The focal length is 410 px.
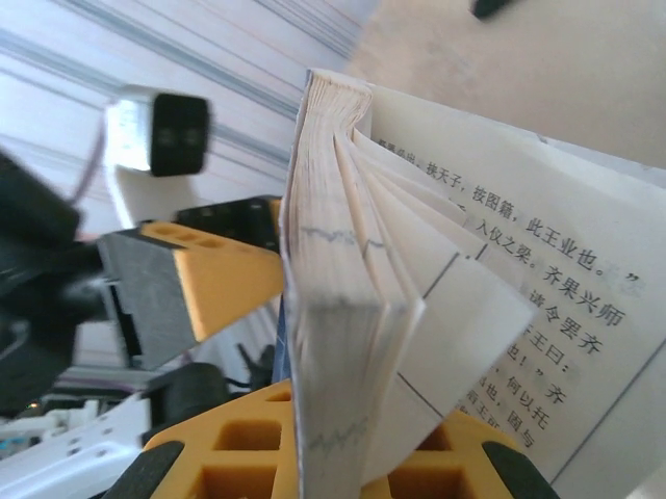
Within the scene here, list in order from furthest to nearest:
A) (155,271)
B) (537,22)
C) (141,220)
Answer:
1. (537,22)
2. (141,220)
3. (155,271)

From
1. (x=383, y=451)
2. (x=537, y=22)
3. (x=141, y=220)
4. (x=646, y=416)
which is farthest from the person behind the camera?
(x=537, y=22)

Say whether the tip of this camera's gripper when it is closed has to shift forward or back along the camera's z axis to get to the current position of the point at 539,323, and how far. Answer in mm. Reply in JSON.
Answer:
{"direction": "forward", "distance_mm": 30}

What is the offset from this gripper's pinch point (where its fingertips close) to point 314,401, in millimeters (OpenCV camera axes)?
(-3, -15, -45)

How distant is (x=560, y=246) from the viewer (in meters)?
0.124

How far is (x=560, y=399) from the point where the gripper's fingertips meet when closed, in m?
0.071

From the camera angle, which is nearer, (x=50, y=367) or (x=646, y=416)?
(x=646, y=416)

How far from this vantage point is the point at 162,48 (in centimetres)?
50.2

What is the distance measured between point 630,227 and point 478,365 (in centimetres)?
8.5

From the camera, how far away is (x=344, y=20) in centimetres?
56.7

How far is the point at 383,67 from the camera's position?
19.12 inches

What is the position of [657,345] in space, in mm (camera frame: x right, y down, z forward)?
(86, 26, 107)

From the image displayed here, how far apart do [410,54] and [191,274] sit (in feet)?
1.316

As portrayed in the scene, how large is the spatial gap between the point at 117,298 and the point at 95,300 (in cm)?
7.3

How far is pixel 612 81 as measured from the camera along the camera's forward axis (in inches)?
10.47

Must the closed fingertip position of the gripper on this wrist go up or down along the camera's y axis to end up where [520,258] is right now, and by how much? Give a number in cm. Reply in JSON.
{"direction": "up", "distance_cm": 3.0}

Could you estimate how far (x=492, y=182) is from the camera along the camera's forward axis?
0.138 metres

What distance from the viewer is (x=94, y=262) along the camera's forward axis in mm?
234

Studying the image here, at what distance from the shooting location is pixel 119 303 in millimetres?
172

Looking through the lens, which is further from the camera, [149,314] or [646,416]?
[149,314]

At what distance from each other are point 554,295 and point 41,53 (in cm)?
57.0

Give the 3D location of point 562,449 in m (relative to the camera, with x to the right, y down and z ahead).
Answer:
(0.066, 0.058, 0.116)

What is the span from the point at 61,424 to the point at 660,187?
68.2 centimetres

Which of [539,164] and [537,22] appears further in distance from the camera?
[537,22]

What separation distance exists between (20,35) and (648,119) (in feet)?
1.929

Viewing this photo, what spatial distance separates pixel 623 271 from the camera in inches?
4.44

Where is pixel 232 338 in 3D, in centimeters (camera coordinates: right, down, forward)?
(-14.3, 13.3, 59.6)
